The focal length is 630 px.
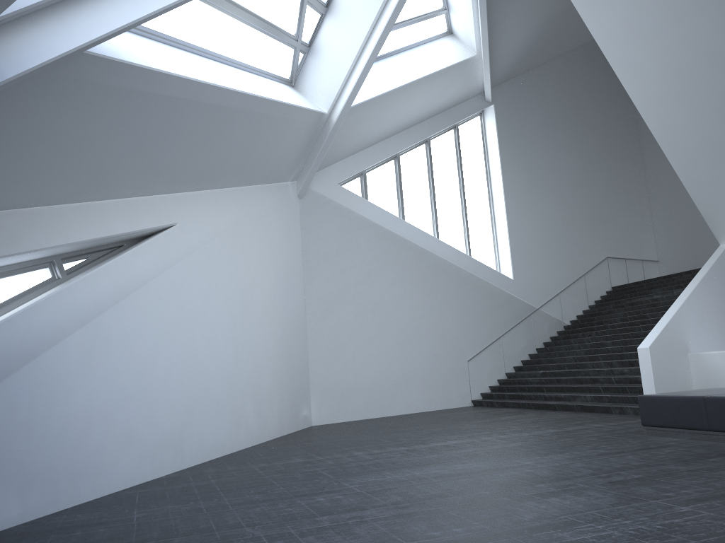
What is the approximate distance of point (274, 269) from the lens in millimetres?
13430

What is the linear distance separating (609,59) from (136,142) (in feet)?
32.4

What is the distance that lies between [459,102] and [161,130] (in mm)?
13073

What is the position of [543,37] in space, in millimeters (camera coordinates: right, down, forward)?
(5930, -7670, 20581)

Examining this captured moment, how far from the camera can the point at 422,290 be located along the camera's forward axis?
690 inches

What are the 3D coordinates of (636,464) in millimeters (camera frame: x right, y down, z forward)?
(2951, 2075, 6753)

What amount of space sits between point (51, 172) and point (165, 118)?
5.91ft

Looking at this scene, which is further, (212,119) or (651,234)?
(651,234)

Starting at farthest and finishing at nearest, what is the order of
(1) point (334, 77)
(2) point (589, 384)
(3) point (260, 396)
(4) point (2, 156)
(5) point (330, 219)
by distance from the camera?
(5) point (330, 219) → (2) point (589, 384) → (1) point (334, 77) → (3) point (260, 396) → (4) point (2, 156)

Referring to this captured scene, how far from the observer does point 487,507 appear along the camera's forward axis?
524 centimetres

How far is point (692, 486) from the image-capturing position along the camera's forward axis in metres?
5.46

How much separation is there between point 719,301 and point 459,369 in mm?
6746

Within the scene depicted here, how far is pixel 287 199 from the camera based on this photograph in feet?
48.7

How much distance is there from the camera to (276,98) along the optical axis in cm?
1115

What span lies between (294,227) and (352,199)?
221 centimetres

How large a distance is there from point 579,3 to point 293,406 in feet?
33.2

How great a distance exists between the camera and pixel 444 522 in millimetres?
4851

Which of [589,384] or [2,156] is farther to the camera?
[589,384]

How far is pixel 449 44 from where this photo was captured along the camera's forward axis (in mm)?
17670

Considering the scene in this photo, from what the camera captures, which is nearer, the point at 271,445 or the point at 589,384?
the point at 271,445

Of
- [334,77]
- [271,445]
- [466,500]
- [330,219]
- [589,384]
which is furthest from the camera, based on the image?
[330,219]

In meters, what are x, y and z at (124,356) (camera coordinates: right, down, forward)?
(-2.96, 1.06, 7.81)

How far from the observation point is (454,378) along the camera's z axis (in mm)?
17666
